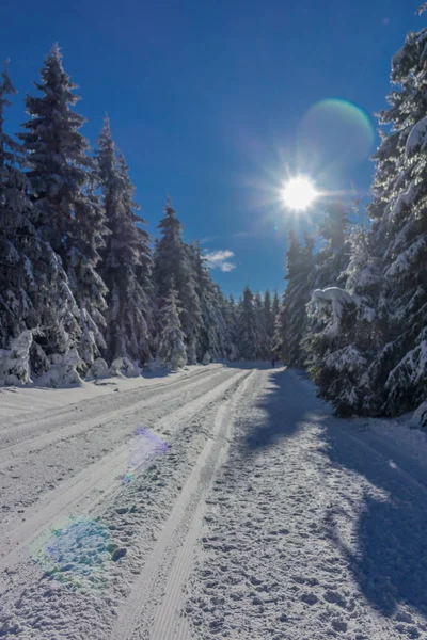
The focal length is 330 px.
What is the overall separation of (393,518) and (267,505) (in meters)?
1.25

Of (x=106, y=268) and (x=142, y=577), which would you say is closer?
(x=142, y=577)

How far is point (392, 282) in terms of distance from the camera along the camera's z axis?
888 cm

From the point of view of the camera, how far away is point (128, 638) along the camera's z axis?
1.88 meters

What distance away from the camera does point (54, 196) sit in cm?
1336

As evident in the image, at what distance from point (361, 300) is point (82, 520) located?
8.19 meters

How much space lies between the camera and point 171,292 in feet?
83.9

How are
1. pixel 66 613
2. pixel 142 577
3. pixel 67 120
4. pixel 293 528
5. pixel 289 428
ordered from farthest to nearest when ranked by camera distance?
pixel 67 120 → pixel 289 428 → pixel 293 528 → pixel 142 577 → pixel 66 613

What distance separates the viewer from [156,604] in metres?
2.15

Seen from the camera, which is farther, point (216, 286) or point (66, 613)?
point (216, 286)

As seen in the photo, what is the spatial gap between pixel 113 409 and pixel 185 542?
6227 millimetres

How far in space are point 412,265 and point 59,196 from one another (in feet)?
42.5

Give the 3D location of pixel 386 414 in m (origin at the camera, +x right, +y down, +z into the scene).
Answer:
(4.44, 2.42, 8.40)

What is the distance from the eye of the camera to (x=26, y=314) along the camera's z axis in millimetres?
10578

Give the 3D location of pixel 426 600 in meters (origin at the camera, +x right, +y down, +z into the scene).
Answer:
(1.43, 1.88, 2.21)

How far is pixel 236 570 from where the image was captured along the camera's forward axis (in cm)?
247

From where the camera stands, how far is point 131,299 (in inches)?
812

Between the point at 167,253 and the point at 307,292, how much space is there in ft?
43.5

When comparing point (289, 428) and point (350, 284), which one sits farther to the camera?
point (350, 284)

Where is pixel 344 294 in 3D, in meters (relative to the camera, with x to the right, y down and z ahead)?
(3.56, -0.68, 8.95)

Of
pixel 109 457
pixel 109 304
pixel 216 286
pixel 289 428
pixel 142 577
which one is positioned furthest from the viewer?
pixel 216 286

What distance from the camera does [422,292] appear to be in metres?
7.43

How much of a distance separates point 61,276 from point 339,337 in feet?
30.7
